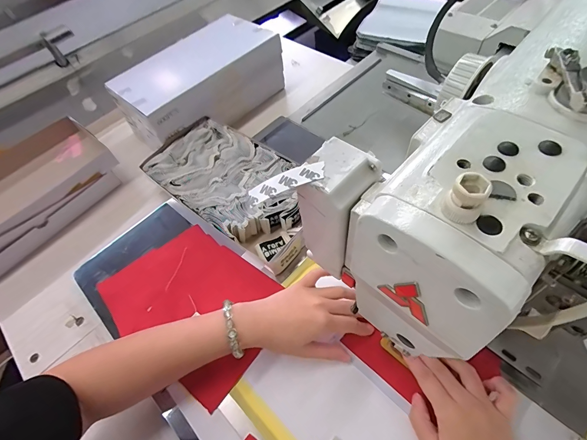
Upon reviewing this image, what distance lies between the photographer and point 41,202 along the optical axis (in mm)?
497

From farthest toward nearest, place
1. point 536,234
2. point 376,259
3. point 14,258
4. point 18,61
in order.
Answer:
point 18,61
point 14,258
point 376,259
point 536,234

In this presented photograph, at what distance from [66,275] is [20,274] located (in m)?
0.074

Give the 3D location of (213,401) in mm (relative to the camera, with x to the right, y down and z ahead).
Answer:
(-91, 207, 367)

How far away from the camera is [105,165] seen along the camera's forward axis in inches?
21.97

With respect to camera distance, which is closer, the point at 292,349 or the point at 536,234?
the point at 536,234

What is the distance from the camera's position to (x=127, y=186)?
60.1cm

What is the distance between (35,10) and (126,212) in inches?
48.07

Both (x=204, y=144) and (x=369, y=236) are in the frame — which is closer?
(x=369, y=236)

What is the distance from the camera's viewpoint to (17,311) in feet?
1.557

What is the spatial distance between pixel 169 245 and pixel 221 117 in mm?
293

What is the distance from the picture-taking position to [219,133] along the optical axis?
58.0cm

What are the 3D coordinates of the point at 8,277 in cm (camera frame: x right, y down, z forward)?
(-44.9, 9.0, 50.0)

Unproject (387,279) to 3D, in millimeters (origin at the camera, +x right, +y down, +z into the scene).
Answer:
(63, 40, 218)

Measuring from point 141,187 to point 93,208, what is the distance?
8.8 centimetres

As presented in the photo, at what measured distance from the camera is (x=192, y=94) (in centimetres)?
55.9

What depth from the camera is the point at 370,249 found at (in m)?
0.213

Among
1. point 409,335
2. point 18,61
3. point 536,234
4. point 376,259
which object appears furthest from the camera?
point 18,61

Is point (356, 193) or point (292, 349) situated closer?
point (356, 193)

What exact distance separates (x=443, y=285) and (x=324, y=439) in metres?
0.255

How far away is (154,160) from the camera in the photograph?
558 millimetres

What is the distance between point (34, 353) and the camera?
1.433ft

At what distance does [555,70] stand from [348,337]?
0.319 metres
